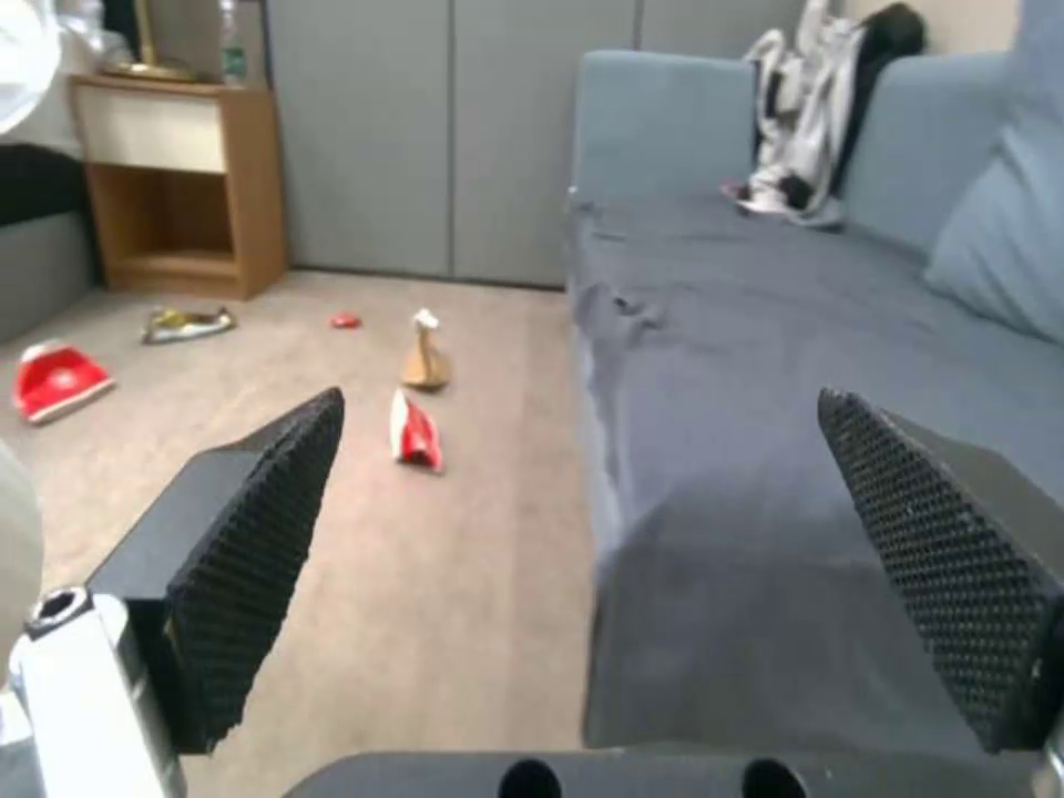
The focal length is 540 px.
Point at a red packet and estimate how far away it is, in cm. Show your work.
Position in the image: (416, 436)
Endpoints: (390, 432), (438, 432)
Span in pixels = 438 - 390 = 48 px
Actual span ~ 8.2 cm
Distance = focal length * actual span / span in pixels = 540 * 8.2 / 48 = 92.2 cm
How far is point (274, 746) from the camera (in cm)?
48.8
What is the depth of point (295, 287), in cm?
167.1
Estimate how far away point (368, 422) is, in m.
1.013
